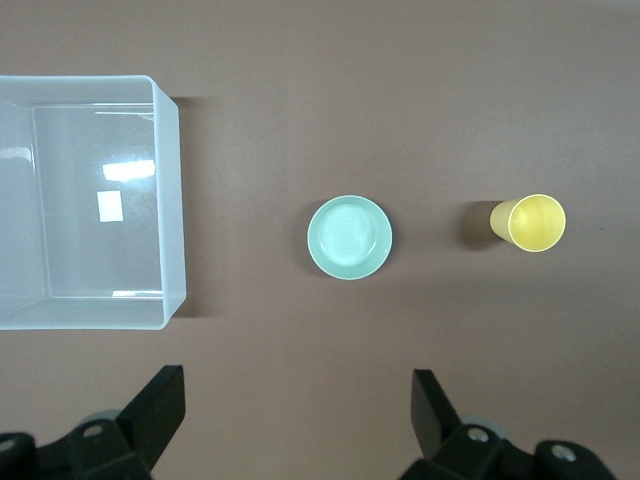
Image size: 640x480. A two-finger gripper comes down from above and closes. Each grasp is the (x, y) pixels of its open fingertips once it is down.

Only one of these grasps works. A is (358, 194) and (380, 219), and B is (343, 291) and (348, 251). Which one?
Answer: B

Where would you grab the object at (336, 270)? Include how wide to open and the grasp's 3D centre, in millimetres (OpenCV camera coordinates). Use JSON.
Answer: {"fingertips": [[309, 262], [328, 249]], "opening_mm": 35, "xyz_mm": [-7, 18, 589]}

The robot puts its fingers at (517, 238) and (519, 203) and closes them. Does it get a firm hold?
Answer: No

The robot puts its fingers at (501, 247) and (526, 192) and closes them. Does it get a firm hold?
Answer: Yes

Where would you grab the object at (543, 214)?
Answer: [[510, 251], [521, 189]]

